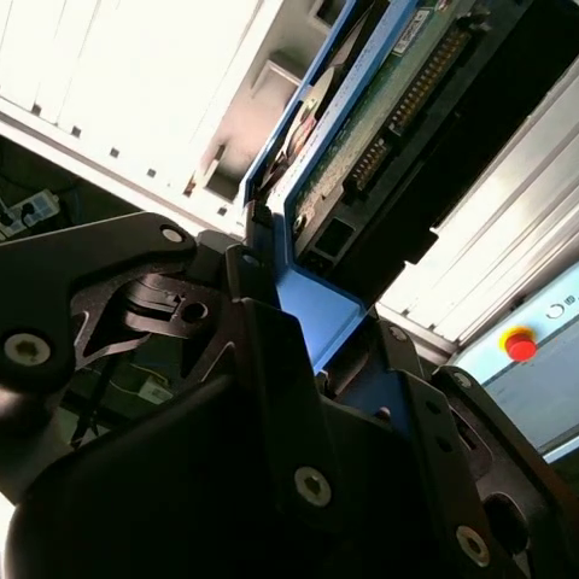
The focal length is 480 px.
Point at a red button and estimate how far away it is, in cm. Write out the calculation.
Pixel: (521, 346)
Opposite edges: (512, 334), (529, 359)
Size in pixels = sqrt((529 - 512)^2 + (359 - 334)^2) = 30 px
Physical size: about 3.1 cm
Depth = focal length * physical size / size in pixels = 480 * 3.1 / 30 = 49.6 cm
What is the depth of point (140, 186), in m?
0.485
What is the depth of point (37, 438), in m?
0.068
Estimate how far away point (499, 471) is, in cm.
10.5
